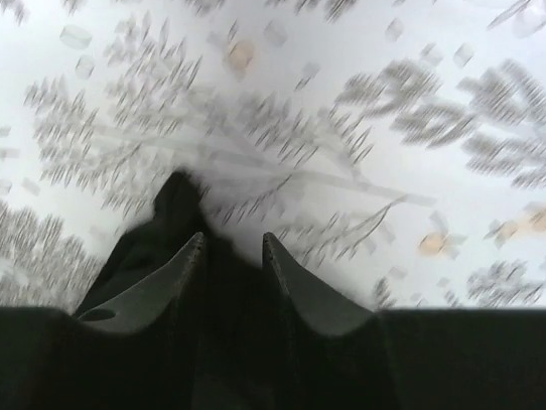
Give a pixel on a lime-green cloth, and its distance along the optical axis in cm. This photo doesn't show any lime-green cloth.
